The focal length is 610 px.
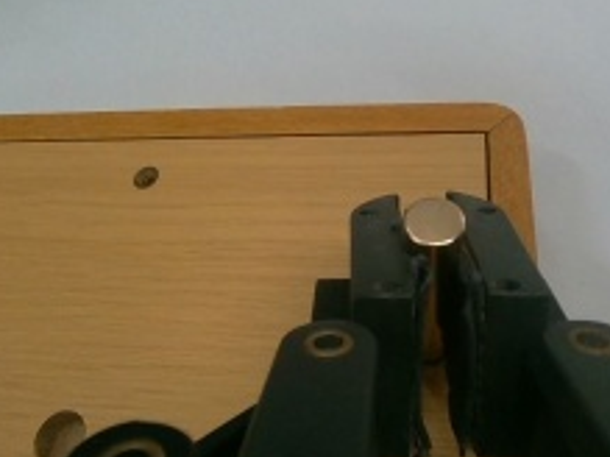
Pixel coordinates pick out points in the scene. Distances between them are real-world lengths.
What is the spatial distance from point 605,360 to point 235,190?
0.298 ft

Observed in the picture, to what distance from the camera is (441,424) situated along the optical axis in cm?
9.0

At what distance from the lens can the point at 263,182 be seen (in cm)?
13.8

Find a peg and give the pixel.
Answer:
(433, 221)

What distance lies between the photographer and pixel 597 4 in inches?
7.22

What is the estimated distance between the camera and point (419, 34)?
190 millimetres

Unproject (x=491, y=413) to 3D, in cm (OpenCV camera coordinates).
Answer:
(2.3, 2.3, 7.4)

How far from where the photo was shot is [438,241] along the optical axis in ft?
0.278

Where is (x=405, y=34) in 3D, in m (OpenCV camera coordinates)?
(0.033, -0.063, 0.191)

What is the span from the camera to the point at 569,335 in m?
0.069

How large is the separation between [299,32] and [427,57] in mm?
45

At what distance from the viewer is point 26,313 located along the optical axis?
12.1 cm

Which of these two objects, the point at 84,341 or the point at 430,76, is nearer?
the point at 84,341

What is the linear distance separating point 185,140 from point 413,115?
5.7 centimetres

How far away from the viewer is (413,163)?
0.445ft

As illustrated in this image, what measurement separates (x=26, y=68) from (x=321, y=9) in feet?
0.330

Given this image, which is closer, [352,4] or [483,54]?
[483,54]

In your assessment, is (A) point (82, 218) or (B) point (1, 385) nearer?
(B) point (1, 385)
